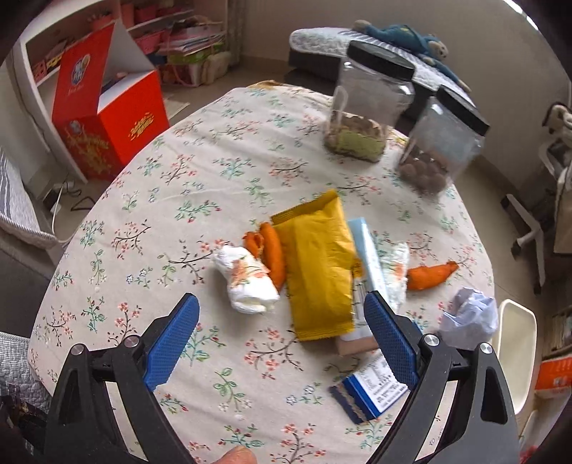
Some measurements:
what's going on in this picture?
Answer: a black two-fingered gripper is reaching over a table with a floral cover, where packets, boxes, crumpled items and two clear jars with dark lids are spread out.
What depth would a depth sensor at the camera report for the small blue box at x=371, y=389?
Answer: around 14.8 centimeters
Find the distance between the white tissue wad at x=246, y=281 and the camera.
Answer: around 16.8 centimeters
Looking at this photo, would you say the yellow wrapper at x=315, y=263 is nearer to the camera than the floral table at x=222, y=149? Answer yes or no.
Answer: yes
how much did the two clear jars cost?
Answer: can't tell from the photo
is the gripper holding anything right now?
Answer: no, nothing between its fingers
How much distance separates the camera from the light blue carton at x=368, y=257?
Answer: around 17.6 centimeters
